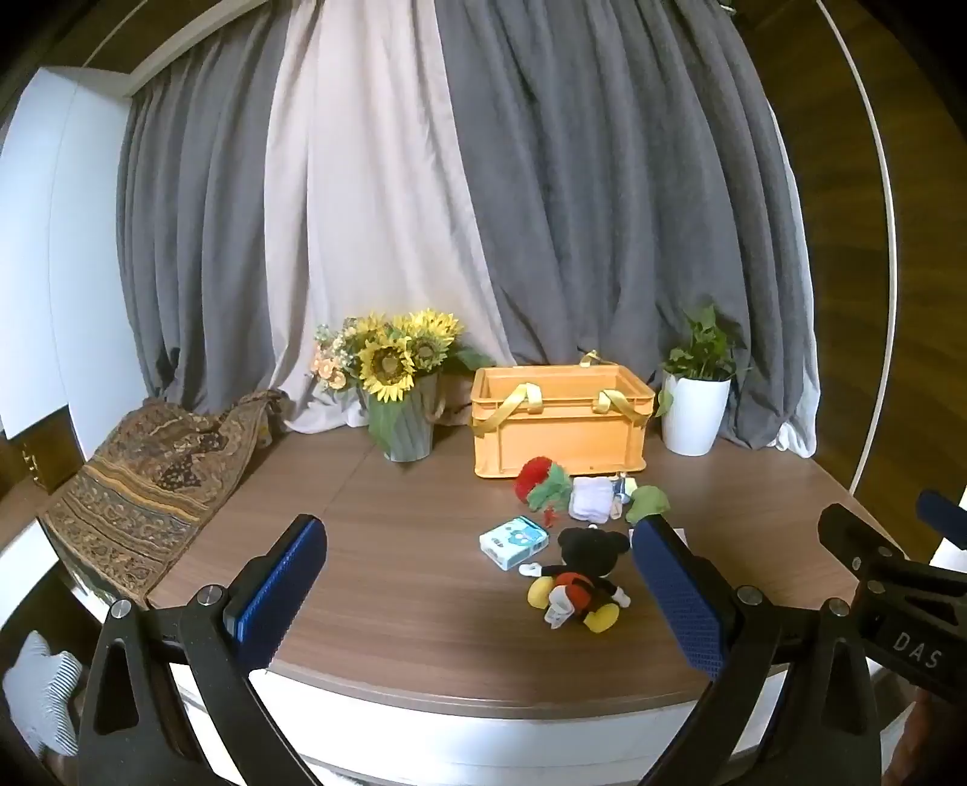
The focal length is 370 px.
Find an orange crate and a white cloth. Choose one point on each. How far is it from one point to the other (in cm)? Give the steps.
Orange crate: at (579, 416), depth ≈ 54.9 cm
White cloth: at (370, 225), depth ≈ 64.2 cm
Offset in the image plane ≈ 52.0 cm
Depth offset = 64.2 - 54.9 = 9.3 cm
Distance = sqrt(offset in the image plane^2 + depth offset^2) = sqrt(52.0^2 + 9.3^2) = 52.8 cm
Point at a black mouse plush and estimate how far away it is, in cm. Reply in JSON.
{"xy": [572, 591], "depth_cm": 31.8}
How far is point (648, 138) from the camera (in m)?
0.56
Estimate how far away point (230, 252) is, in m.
0.66
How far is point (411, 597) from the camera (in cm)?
37.8
